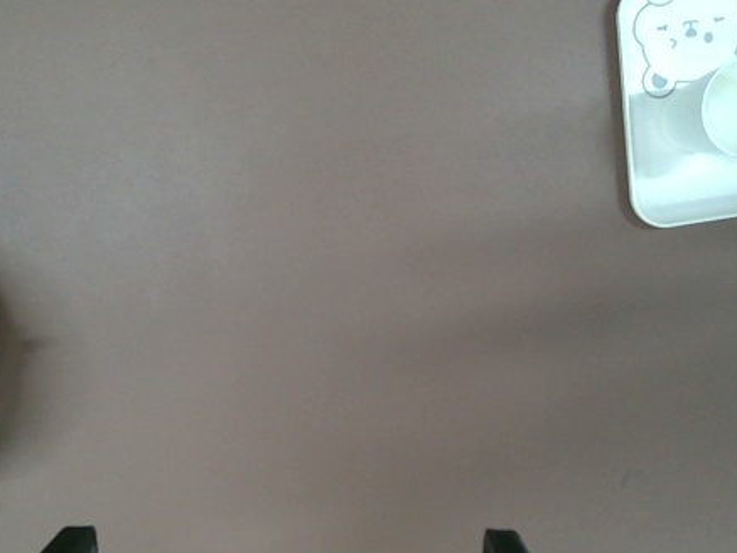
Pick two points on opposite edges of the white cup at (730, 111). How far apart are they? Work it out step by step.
Real span: about 7.9 cm
Edge pixels: (730, 63), (730, 155)
Span in pixels = 155 - 63 = 92 px
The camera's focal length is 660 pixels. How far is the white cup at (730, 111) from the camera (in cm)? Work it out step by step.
Depth = focal length * real span / span in pixels = 660 * 7.9 / 92 = 56.7 cm
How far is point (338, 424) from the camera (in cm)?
63.0
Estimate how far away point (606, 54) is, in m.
0.58
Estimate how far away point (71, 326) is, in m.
0.61
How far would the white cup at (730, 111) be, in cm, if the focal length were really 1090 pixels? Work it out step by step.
Depth = focal length * real span / span in pixels = 1090 * 7.9 / 92 = 93.6 cm
